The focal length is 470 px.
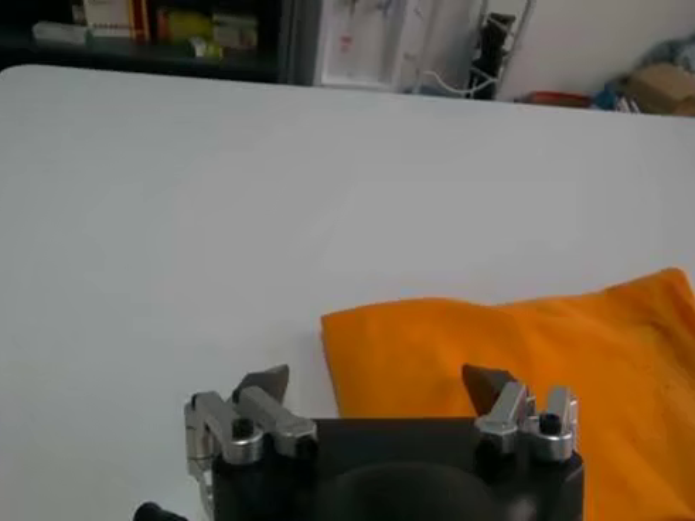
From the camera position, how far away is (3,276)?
0.278 metres

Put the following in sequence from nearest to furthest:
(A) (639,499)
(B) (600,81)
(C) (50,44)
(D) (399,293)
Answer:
1. (A) (639,499)
2. (D) (399,293)
3. (C) (50,44)
4. (B) (600,81)

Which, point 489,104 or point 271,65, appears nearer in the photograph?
point 489,104

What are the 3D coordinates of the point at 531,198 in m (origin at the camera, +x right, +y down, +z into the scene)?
(0.181, -0.061, 0.453)

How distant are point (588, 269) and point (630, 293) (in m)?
0.040

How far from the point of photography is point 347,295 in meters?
0.312

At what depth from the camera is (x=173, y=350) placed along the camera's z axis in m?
0.258

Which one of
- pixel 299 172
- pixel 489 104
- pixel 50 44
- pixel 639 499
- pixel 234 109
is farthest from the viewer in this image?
pixel 50 44

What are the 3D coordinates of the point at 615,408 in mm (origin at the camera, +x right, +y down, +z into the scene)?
(161, 89, 272)

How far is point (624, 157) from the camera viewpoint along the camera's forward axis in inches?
22.43

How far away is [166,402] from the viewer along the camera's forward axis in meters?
0.234

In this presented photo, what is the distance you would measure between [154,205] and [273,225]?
89 mm

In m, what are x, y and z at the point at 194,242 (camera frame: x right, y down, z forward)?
(-0.107, -0.012, 0.327)

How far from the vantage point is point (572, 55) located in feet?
6.834

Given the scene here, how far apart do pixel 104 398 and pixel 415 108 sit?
476mm

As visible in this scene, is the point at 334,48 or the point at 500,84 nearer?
the point at 334,48

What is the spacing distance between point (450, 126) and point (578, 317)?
0.990ft

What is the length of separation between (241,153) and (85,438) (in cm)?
27.9

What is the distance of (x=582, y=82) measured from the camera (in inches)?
86.19

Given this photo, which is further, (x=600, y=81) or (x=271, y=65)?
(x=600, y=81)

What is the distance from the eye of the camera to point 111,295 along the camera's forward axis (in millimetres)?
281

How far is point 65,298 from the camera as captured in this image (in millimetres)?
274

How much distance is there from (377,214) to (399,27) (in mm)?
1276
